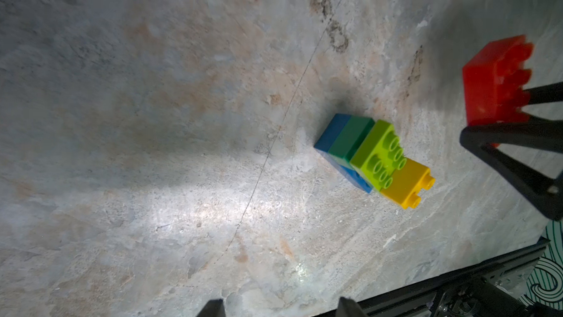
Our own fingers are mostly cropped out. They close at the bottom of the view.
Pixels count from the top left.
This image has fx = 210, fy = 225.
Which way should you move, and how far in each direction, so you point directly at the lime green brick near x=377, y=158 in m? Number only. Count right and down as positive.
(+0.070, -0.039)
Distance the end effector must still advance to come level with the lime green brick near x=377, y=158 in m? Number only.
0.081
